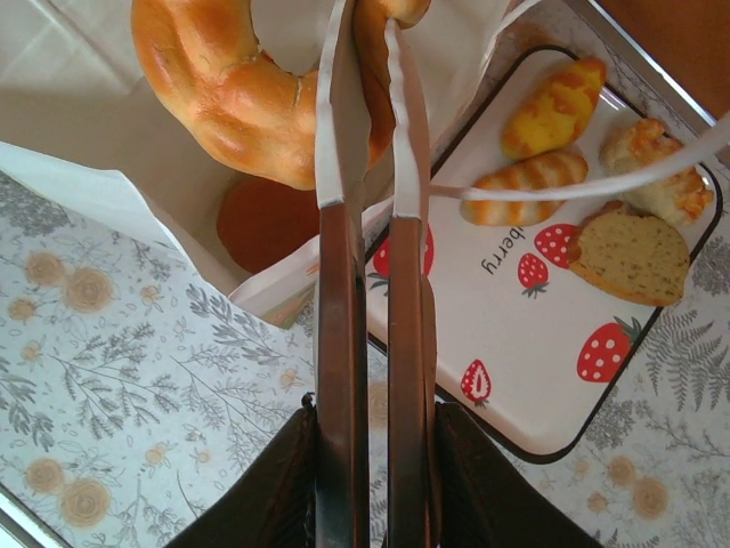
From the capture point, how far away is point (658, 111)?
0.474m

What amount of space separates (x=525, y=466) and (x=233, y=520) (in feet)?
1.428

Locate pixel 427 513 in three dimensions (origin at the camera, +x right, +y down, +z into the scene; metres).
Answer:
(0.011, 0.042, 0.079)

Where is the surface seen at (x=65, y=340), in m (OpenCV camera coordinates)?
(-0.261, 0.054, 0.381)

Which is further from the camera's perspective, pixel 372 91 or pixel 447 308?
pixel 447 308

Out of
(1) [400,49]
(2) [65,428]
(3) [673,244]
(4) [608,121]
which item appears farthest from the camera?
(4) [608,121]

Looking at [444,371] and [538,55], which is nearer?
[444,371]

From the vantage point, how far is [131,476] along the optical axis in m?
0.380

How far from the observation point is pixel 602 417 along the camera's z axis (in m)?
0.438

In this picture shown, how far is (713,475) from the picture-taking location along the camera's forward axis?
1.469ft

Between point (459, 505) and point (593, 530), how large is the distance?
1.520 feet

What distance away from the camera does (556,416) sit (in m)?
0.427

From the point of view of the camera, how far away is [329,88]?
0.366ft

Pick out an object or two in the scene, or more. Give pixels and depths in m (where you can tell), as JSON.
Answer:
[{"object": "brown bun", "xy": [268, 223]}, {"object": "strawberry-print tray", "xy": [537, 343], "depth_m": 0.432}, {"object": "twisted ring pastry", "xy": [217, 86]}]

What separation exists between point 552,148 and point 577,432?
27.4cm

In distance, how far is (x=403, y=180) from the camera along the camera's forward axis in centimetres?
10.5

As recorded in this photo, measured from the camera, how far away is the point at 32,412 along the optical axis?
37.4cm

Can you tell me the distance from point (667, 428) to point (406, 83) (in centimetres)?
48.2
